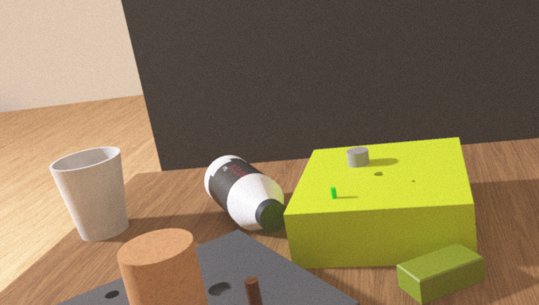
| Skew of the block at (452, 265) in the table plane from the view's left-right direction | 21 degrees |
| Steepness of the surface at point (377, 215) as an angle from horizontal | 90 degrees |
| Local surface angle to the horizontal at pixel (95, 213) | 82 degrees |
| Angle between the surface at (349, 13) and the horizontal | 90 degrees |
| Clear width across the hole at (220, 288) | 1.9 cm |
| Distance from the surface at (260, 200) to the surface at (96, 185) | 18.4 cm |
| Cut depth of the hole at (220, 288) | 0.5 cm |
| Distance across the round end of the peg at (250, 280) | 1.0 cm |
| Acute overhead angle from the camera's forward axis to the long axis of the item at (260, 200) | 20 degrees |
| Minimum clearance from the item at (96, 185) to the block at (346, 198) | 20.7 cm |
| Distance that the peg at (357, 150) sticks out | 1.4 cm |
